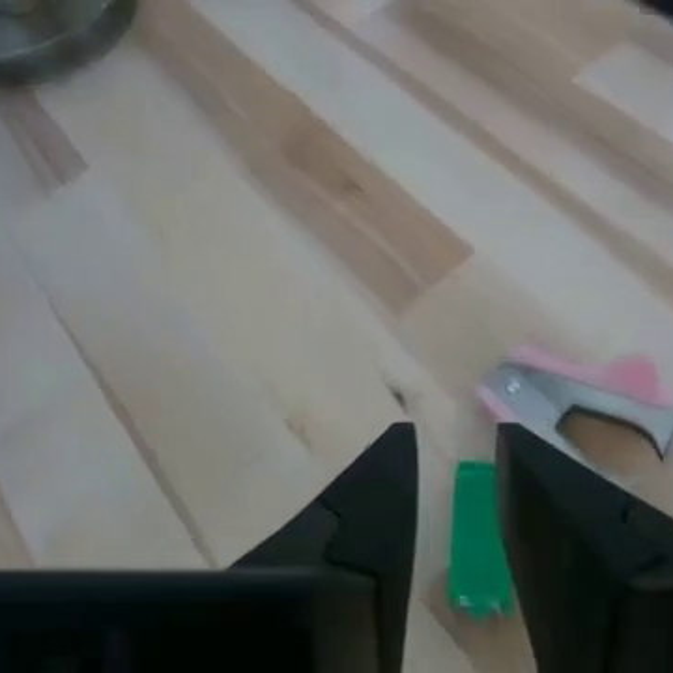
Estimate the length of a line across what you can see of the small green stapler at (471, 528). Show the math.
Physical size ≈ 4.2 cm
Endpoints: (461, 460), (484, 616)
Apparent size = sqrt((484 - 461)^2 + (616 - 460)^2) = 158 px
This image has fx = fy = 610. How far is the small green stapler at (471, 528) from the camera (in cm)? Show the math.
Distance from the camera = focal length * physical size / apparent size = 610 * 4.2 / 158 = 16.2 cm
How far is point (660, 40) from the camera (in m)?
0.258
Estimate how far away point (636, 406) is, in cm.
16.7
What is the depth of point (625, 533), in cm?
6.6
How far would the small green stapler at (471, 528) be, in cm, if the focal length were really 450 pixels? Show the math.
Distance from the camera = focal length * physical size / apparent size = 450 * 4.2 / 158 = 12.0 cm
